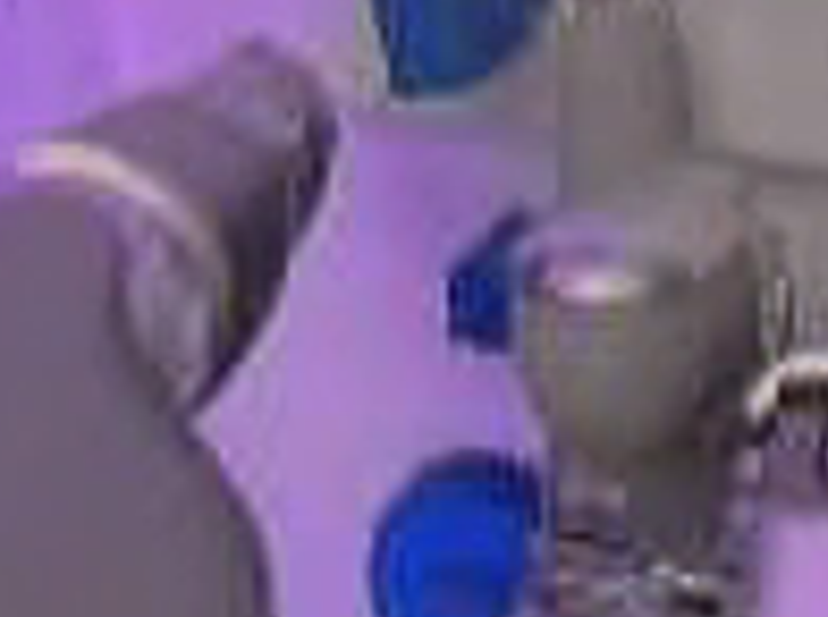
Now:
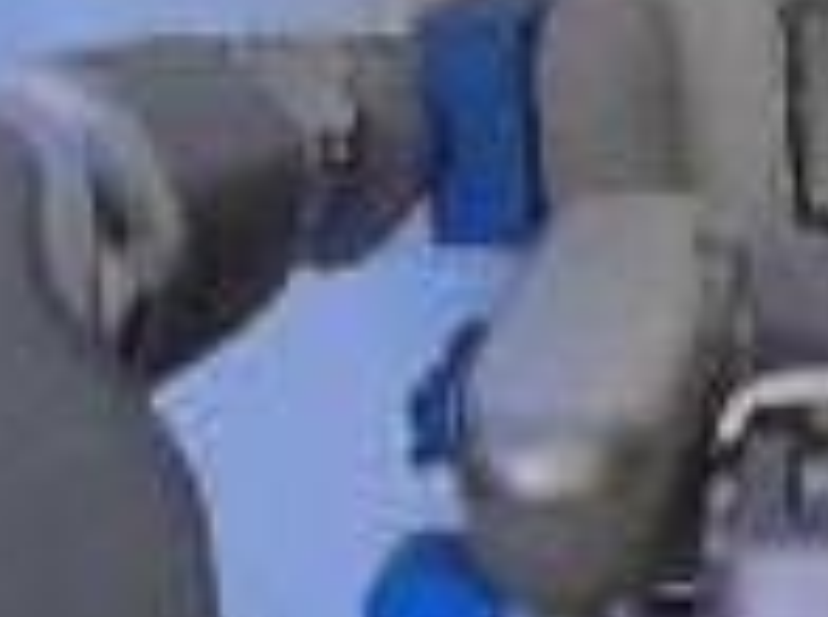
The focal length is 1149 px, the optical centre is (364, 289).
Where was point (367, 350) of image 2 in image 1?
[413, 238]
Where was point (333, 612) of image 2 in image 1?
[324, 569]
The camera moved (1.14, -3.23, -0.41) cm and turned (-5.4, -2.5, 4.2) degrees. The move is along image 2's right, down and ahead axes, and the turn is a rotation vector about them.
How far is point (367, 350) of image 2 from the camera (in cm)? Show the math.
Same point in image 1: (413, 238)
Lens distortion: too large to triangulate
Estimated depth ≈ 19.8 cm
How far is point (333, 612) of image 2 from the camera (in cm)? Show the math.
Same point in image 1: (324, 569)
Lens distortion: too large to triangulate
Estimated depth ≈ 25.0 cm
